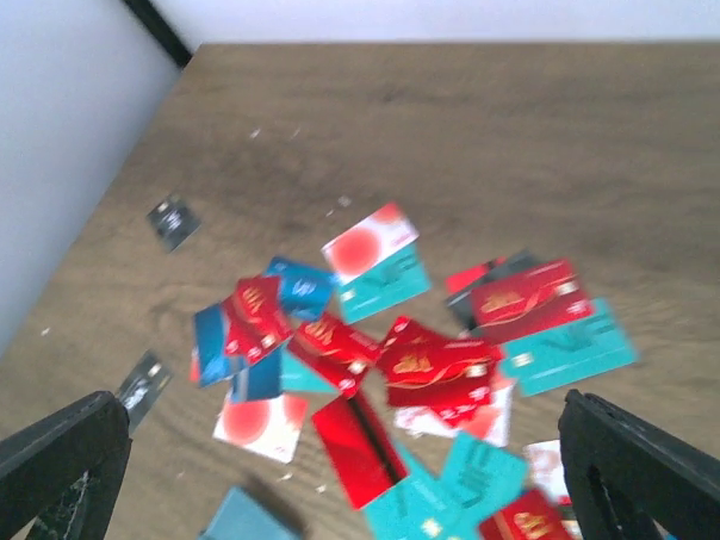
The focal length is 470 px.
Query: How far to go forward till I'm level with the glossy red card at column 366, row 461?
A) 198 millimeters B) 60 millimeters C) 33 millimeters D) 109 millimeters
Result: A
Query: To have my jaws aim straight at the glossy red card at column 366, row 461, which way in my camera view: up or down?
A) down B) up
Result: A
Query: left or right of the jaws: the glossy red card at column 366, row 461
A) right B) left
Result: A
